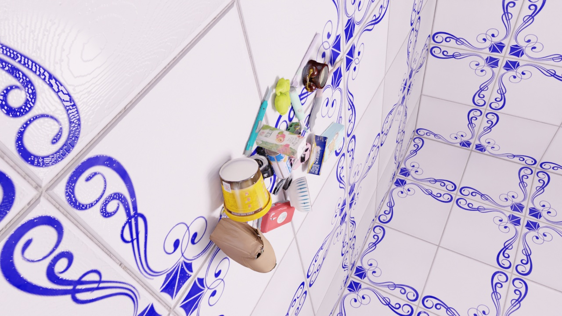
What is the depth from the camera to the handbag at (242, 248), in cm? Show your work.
Opposite edges: (214, 227), (276, 264)
Actual size across the view ≈ 18.0 cm
Size in the image = sqrt((276 - 214)^2 + (264 - 227)^2) = 72 px
Focal length ≈ 400 px
Distance from the camera = focal length * actual size / size in the image = 400 * 18.0 / 72 = 100.0 cm
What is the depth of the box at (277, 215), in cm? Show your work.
Opposite edges: (260, 224), (295, 208)
Actual size across the view ≈ 12.0 cm
Size in the image = sqrt((295 - 260)^2 + (224 - 208)^2) = 38 px
Distance from the camera = focal length * actual size / size in the image = 400 * 12.0 / 38 = 126.3 cm
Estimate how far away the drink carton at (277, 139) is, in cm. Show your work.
Opposite edges: (257, 134), (304, 149)
Actual size across the view ≈ 12.8 cm
Size in the image = sqrt((304 - 257)^2 + (149 - 134)^2) = 49 px
Distance from the camera = focal length * actual size / size in the image = 400 * 12.8 / 49 = 104.5 cm
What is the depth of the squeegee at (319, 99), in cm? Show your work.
Opposite edges: (341, 56), (310, 131)
Actual size across the view ≈ 26.1 cm
Size in the image = sqrt((341 - 310)^2 + (131 - 56)^2) = 81 px
Distance from the camera = focal length * actual size / size in the image = 400 * 26.1 / 81 = 128.9 cm
